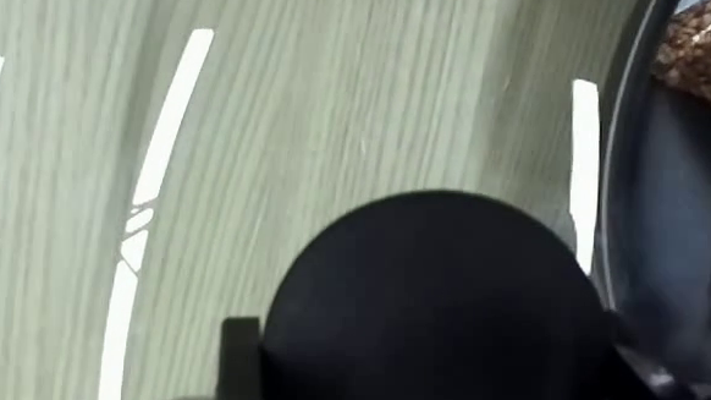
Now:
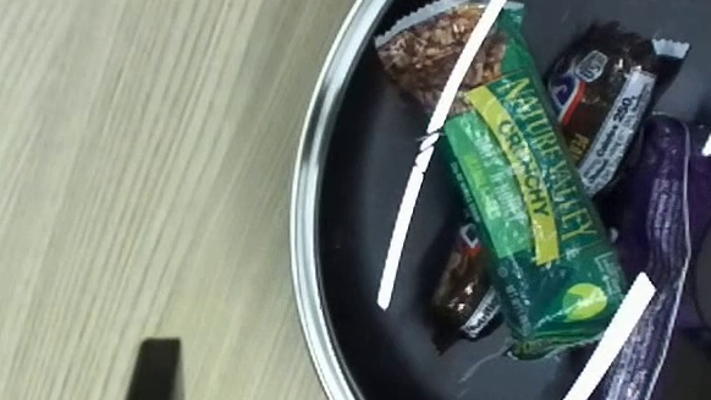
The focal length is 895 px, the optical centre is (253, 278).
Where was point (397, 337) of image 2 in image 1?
[706, 359]
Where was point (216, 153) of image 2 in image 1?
hidden
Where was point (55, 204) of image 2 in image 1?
hidden
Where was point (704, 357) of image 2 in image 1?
on the gripper
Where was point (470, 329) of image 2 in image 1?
out of view
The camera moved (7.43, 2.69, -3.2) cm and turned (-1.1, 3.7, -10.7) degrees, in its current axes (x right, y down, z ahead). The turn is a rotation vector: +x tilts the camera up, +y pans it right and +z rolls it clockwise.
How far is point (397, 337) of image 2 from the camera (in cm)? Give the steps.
Match in image 1: (706, 359)
Lens distortion: small
With the camera's turn undone = (706, 359) rotated by (1.1, -3.7, 10.7) degrees = (615, 414)
Parallax in x = 615 - 397 = 218 px
Pixels from centre = 615 - 253 = 362 px
Depth = (focal length * move right - pixels from centre * move ahead) / parallax = (895 * 7.43 - 362 * (-3.2)) / 218 = (6649.85 - (-1158.4)) / 218 = 7808.25 / 218 = 35.8 cm
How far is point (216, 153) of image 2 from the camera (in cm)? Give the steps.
Match in image 1: hidden, so can't triangulate
Estimated depth ≈ 35.6 cm
